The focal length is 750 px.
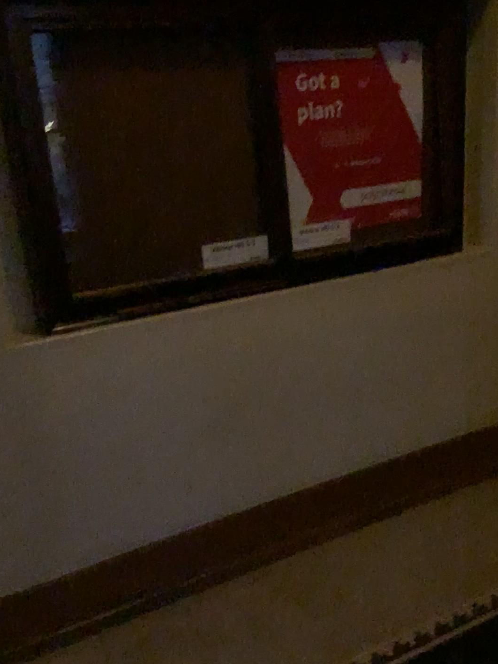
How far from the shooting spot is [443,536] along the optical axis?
2735 millimetres

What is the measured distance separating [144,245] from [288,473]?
96 centimetres

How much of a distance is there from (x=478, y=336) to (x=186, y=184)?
1364mm

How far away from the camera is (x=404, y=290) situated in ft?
8.99

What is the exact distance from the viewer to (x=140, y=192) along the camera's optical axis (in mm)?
2304

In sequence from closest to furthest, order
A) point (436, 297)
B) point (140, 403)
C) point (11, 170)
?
point (11, 170), point (140, 403), point (436, 297)

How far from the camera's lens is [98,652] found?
228 centimetres

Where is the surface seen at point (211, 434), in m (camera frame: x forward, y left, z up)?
(2.47, 0.12, -0.34)

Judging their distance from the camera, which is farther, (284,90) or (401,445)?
(401,445)

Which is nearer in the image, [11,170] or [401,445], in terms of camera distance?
[11,170]

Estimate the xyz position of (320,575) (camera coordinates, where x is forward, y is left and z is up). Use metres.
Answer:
(2.57, -0.25, -0.84)

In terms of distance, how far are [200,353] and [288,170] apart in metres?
0.68

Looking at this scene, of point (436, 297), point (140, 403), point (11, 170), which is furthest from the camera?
point (436, 297)

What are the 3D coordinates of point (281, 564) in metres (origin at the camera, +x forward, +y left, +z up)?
(2.64, -0.12, -0.83)

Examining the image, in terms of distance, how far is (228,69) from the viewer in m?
2.35

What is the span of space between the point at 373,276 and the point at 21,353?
4.06 feet

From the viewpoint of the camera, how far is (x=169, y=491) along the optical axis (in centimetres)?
244

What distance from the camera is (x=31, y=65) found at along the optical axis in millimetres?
2035

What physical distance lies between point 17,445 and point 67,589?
51 centimetres

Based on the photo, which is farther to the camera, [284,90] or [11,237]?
[284,90]

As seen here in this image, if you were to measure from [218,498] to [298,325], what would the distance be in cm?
65

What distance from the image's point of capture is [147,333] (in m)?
2.29

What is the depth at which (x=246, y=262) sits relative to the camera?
2.45 m
